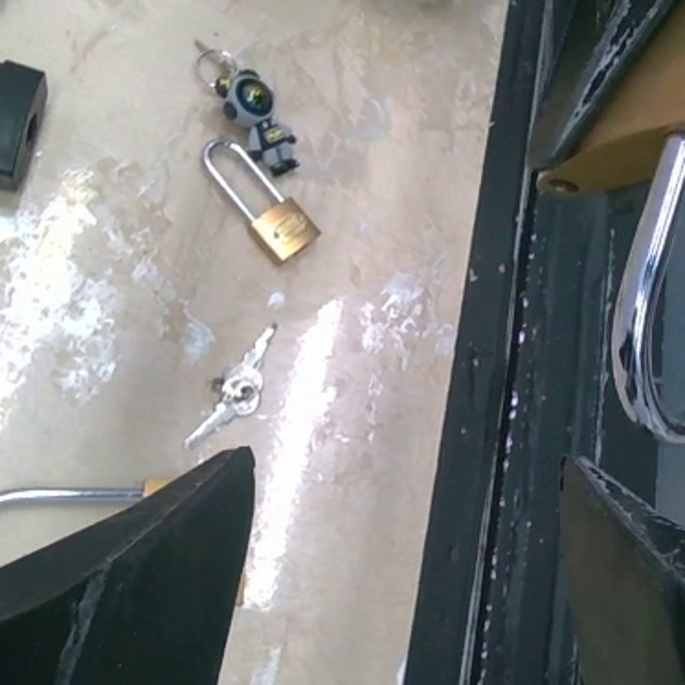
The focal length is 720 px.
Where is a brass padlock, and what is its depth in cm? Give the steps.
Pixel: (287, 230)
Edge pixels: (210, 141), (300, 249)
Apparent size = sqrt((300 - 210)**2 + (249 - 141)**2) = 141 px
True size ~ 7.6 cm
Depth = focal length * true size / apparent size = 720 * 7.6 / 141 = 38.8 cm
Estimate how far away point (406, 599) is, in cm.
36.9
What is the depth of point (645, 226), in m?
0.14
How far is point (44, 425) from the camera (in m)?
0.31
